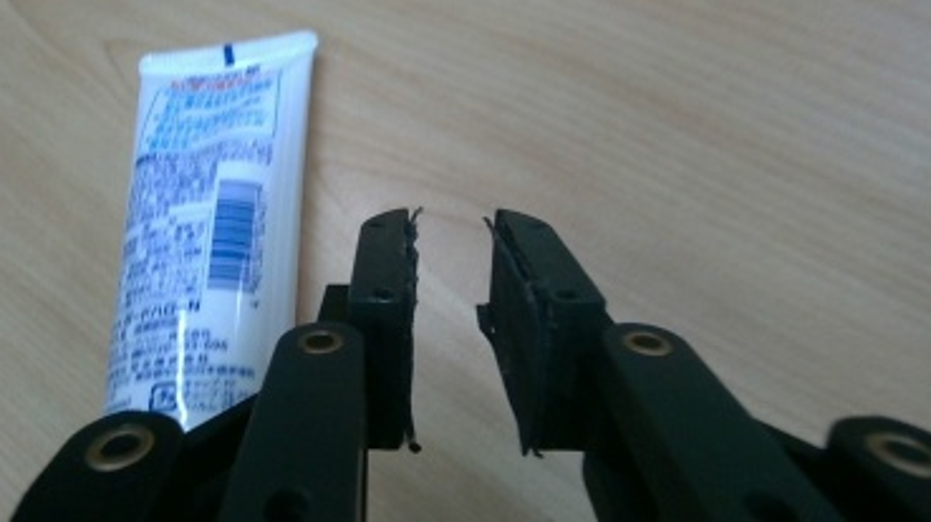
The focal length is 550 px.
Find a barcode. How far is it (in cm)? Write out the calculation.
Pixel: (238, 215)
Opposite edges: (213, 234), (258, 237)
Apparent span = √((258 - 213)² + (237 - 234)²) = 45 px
True span ≈ 1.1 cm
Distance from the camera = focal length · true span / apparent span = 550 · 1.1 / 45 = 13.4 cm
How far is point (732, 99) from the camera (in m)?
0.172
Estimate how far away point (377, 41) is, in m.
0.192
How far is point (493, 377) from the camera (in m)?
0.145
